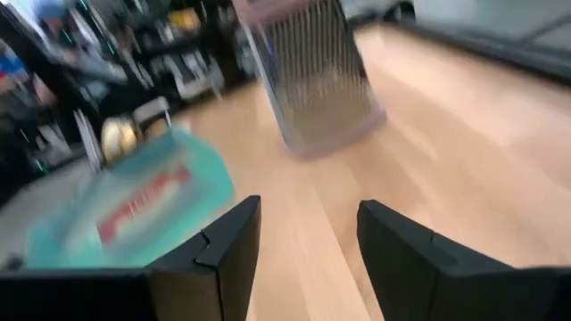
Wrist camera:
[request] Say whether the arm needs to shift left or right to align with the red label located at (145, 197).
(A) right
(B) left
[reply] B
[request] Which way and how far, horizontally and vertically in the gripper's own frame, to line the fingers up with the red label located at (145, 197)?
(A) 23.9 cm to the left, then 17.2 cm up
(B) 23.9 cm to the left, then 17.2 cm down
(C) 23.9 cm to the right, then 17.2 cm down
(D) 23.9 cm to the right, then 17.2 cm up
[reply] B
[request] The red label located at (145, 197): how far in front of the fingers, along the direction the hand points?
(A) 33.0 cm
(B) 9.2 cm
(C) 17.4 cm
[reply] A
